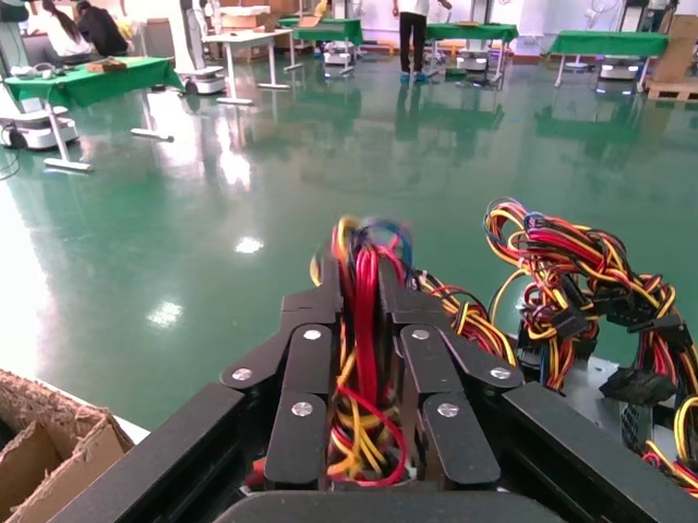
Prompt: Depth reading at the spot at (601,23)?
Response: 6.97 m

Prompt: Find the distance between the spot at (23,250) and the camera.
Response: 2.58 m

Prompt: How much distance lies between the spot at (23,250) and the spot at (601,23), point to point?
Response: 7.75 m

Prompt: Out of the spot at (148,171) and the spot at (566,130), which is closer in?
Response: The spot at (148,171)

